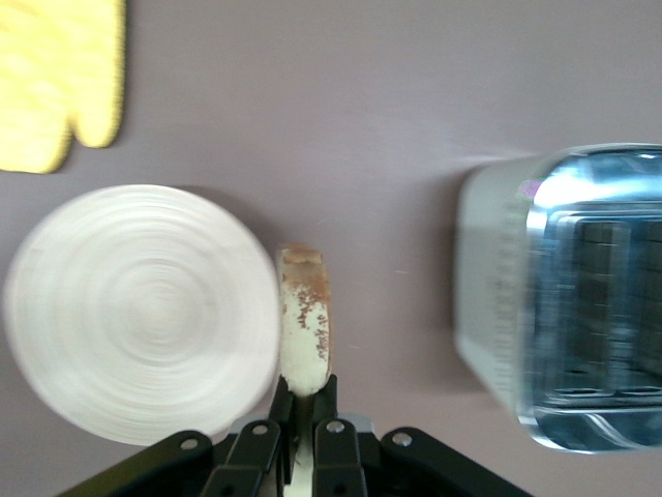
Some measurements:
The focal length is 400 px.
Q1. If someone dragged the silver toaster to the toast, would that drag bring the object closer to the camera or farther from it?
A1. closer

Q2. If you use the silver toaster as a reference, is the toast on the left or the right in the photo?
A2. left

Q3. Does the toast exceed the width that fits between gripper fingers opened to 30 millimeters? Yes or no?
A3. No

